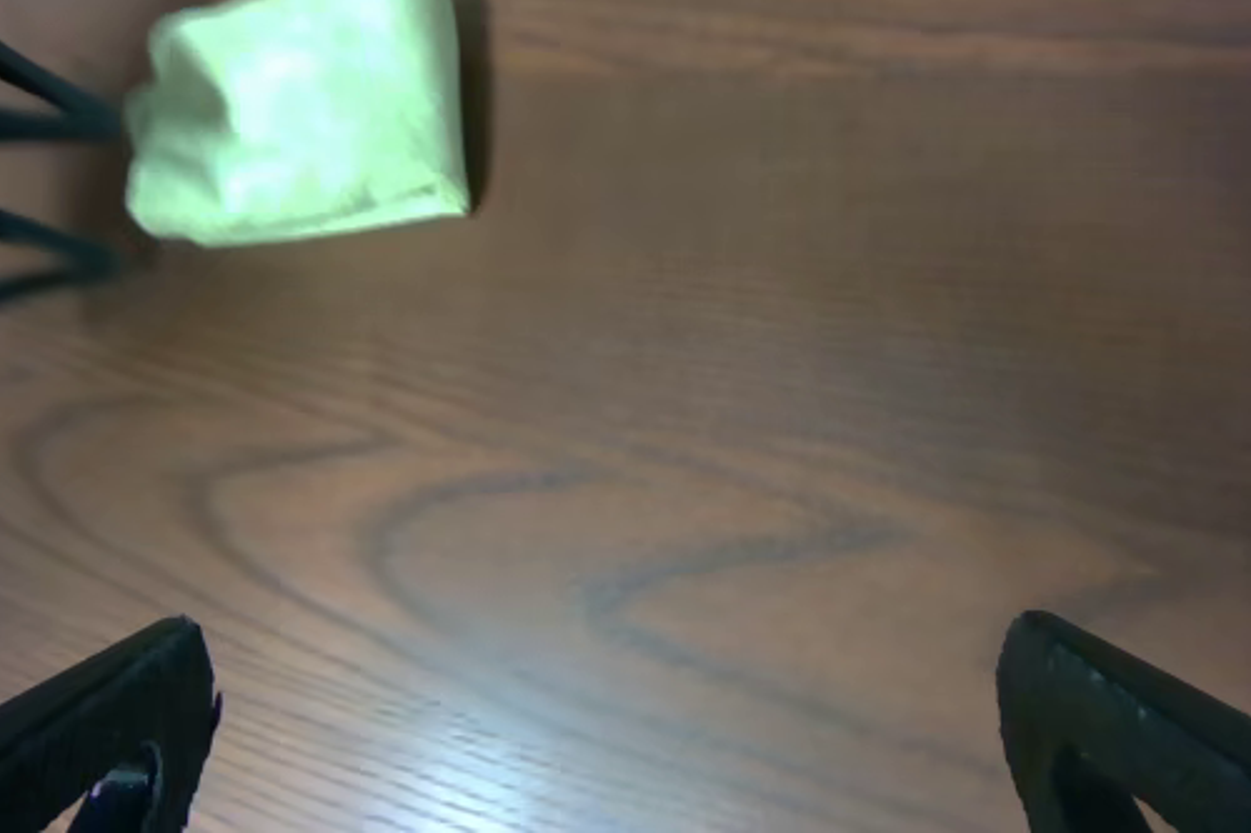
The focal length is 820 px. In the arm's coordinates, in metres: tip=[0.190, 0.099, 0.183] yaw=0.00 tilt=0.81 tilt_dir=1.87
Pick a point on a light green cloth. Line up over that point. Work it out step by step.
Light green cloth: at (296, 111)
Where the gripper would land: (765, 668)
Gap right in the picture ≈ -0.182 m
Gap up in the picture ≈ 0.227 m
Picture right, in the arm's axes = (cos(yaw), sin(yaw)) = (cos(0.00), sin(0.00)) = (1.000, 0.000)
Picture up, in the arm's axes = (-sin(yaw), cos(yaw)) = (0.000, 1.000)
Move = gap right × picture right + gap up × picture up = -0.182 × (1.000, 0.000) + 0.227 × (0.000, 1.000) = (-0.182, 0.227) m
New position = tip + move = (0.190, 0.099) + (-0.182, 0.227) = (0.008, 0.326) m
Length of the move = √((-0.182)² + 0.227²) = 0.291 m
Lined up already (within 0.02 m)? 0.291 ≥ 0.02, so no
